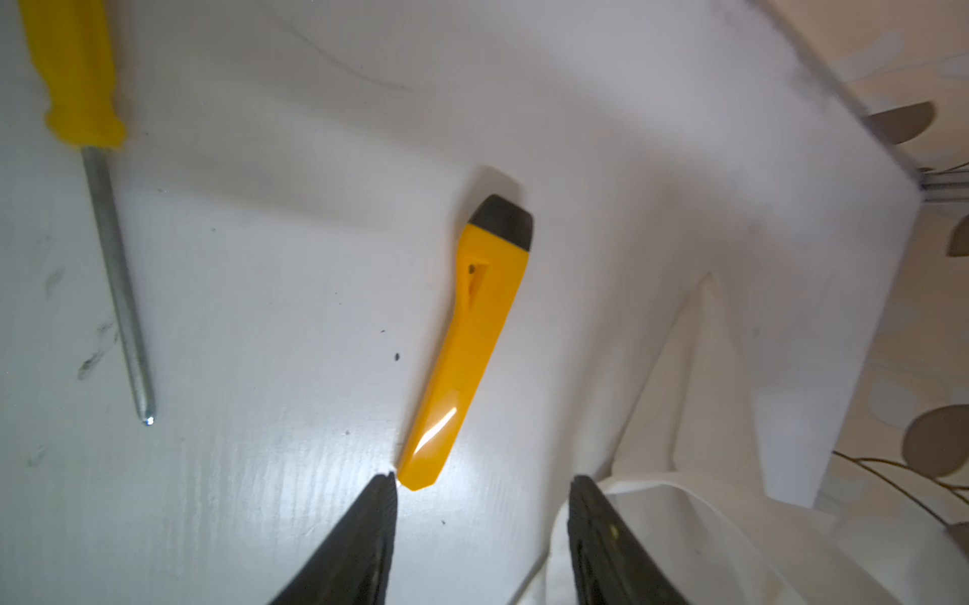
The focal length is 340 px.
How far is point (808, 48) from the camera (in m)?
0.288
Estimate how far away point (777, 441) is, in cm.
40.4
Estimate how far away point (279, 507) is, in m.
0.165
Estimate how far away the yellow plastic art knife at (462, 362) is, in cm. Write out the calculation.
Real span ≈ 15.2 cm
Opposite edges: (430, 485), (506, 200)
Apparent span = √((506 - 430)² + (485 - 200)²) = 295 px
Depth = focal length · real span / apparent span = 340 · 15.2 / 295 = 17.5 cm
